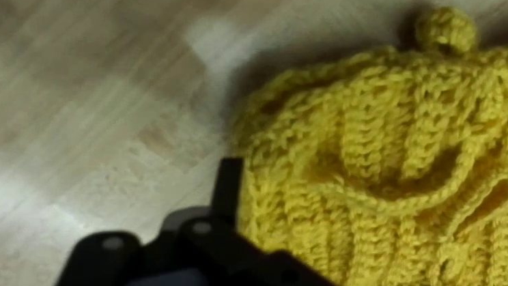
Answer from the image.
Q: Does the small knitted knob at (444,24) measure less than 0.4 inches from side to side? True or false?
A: false
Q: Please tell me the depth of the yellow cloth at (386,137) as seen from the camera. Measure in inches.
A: 7.5 inches
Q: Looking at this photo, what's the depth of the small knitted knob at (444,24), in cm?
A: 17.5 centimeters
